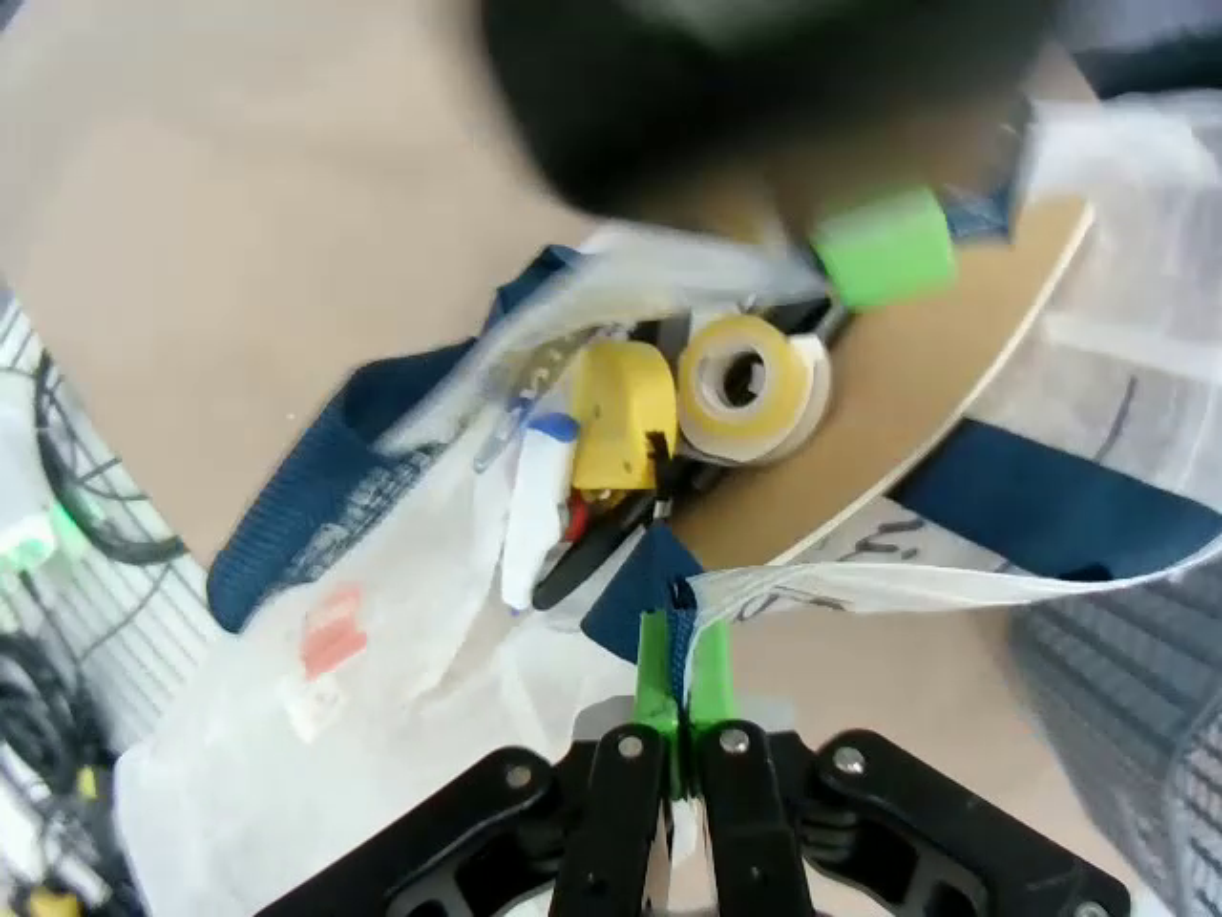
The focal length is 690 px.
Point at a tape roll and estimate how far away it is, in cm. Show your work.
Position in the image: (753, 383)
Opposite edges: (678, 389), (829, 389)
Size in pixels = 829 - 678 = 151 px
Physical size ~ 6.2 cm
Distance = focal length * physical size / size in pixels = 690 * 6.2 / 151 = 28.3 cm
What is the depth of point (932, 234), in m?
0.109
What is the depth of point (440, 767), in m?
0.392
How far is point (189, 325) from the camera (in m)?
0.335
